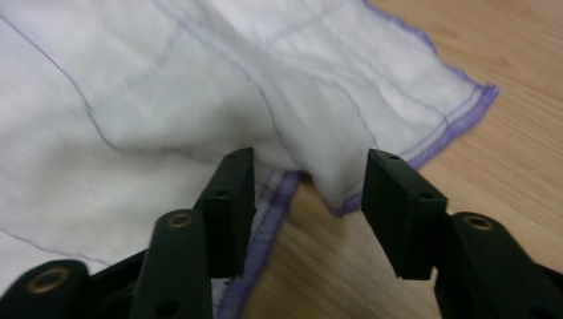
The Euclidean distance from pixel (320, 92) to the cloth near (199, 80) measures 4.6 centimetres.
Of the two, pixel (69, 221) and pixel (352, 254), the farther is pixel (352, 254).
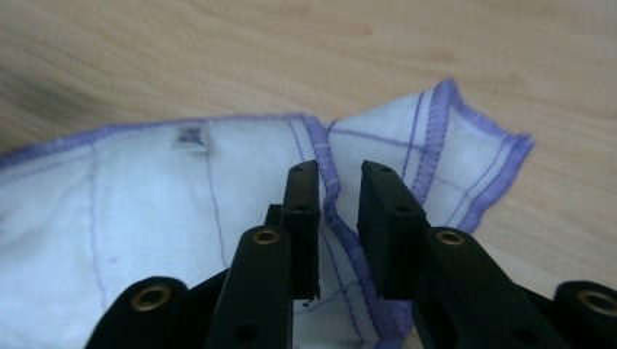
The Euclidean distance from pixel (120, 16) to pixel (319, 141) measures 17.1 centimetres.
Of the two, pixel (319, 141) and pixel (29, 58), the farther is pixel (29, 58).
